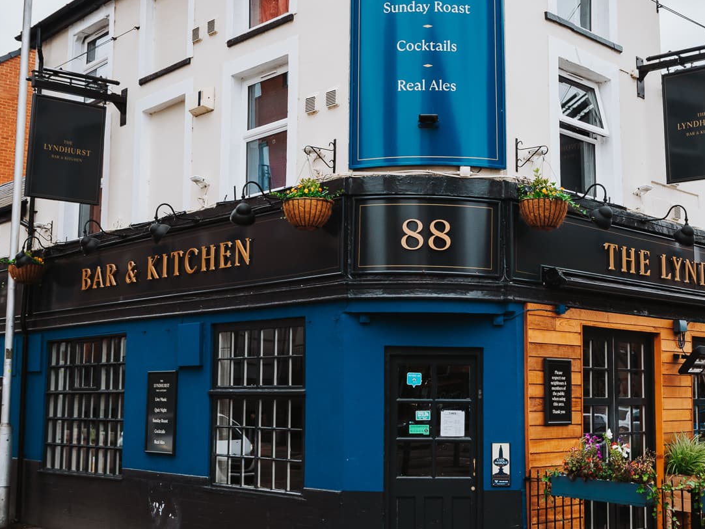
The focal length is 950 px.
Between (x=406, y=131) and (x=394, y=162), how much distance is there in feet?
1.27

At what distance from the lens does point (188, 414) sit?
41.7ft

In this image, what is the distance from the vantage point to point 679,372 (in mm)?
12395

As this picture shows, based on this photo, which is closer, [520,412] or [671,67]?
[520,412]

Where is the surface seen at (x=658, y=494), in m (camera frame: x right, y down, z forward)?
(2.99, 2.24, 9.10)

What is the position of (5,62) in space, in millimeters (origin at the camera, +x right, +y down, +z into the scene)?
(-9261, -5421, 26240)

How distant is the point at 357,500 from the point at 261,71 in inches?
229

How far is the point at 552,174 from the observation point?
36.7 ft

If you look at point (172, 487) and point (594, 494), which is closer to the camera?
point (594, 494)

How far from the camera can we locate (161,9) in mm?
14903

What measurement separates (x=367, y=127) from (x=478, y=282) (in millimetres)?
2169

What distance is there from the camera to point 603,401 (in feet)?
37.7

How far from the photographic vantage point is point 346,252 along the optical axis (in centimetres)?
1039

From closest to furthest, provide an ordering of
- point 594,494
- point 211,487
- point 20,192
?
point 594,494 < point 211,487 < point 20,192

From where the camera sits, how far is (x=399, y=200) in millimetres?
10301

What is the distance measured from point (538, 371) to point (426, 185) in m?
2.41

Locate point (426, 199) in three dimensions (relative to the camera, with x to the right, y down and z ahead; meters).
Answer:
(0.81, -0.71, 10.29)

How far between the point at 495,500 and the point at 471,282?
2337 mm

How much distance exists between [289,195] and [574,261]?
3.43 metres

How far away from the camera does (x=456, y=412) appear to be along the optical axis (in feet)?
33.8

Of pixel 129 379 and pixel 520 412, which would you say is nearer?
pixel 520 412

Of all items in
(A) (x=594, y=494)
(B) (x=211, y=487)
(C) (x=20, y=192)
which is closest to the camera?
(A) (x=594, y=494)

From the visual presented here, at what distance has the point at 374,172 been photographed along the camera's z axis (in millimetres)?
10653
